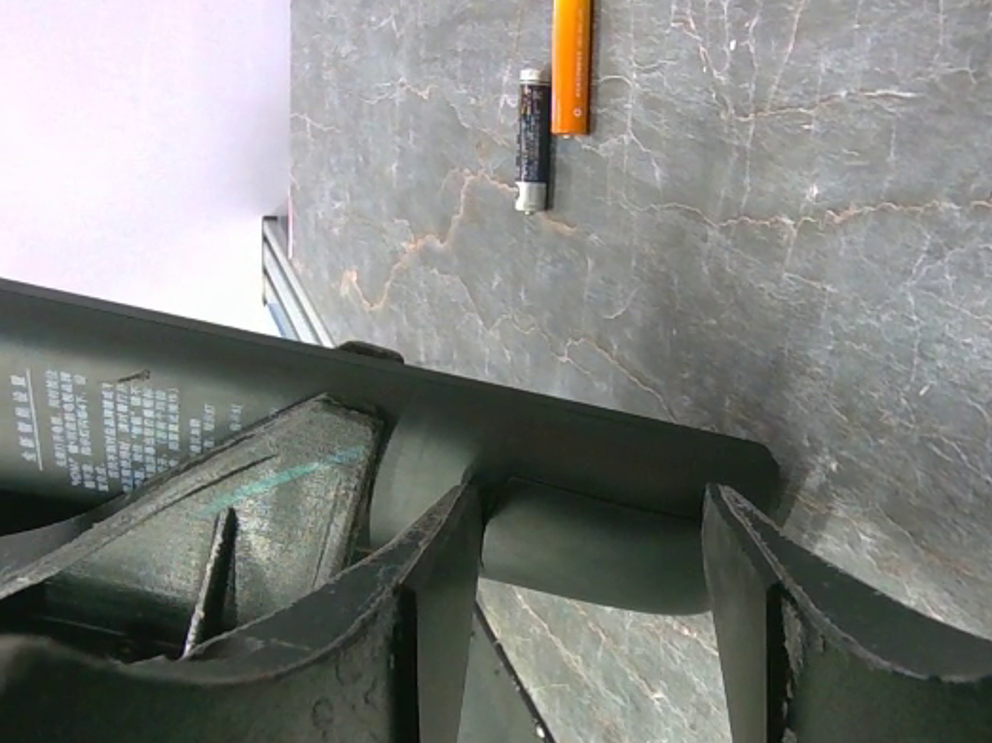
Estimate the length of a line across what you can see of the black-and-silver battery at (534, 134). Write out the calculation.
Real size: about 4.1 cm
Opposite edges: (533, 211), (535, 69)
Size in the image = sqrt((535 - 533)^2 + (211 - 69)^2) = 142 px
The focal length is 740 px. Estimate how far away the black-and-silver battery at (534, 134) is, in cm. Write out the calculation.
Depth = focal length * real size / size in the image = 740 * 4.1 / 142 = 21.4 cm
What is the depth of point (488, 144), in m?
0.27
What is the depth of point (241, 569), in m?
0.15
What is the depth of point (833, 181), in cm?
14.8
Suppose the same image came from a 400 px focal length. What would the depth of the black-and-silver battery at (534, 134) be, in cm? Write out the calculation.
Depth = focal length * real size / size in the image = 400 * 4.1 / 142 = 11.5 cm
